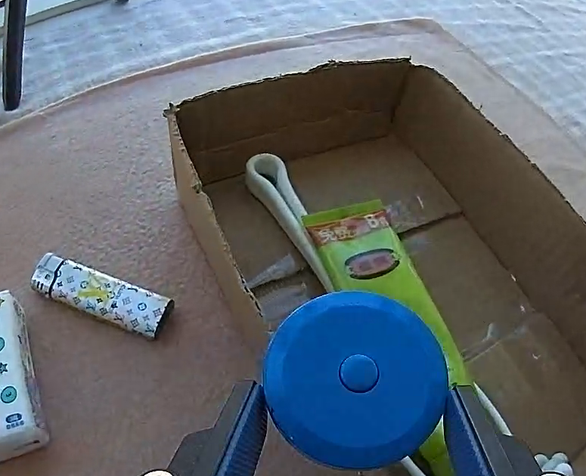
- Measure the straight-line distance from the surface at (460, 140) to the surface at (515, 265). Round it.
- 9 cm
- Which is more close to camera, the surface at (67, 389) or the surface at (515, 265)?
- the surface at (67, 389)
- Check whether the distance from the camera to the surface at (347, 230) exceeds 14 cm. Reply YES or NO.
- YES
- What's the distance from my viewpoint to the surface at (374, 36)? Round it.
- 43 cm
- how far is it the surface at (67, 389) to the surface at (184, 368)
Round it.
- 6 cm
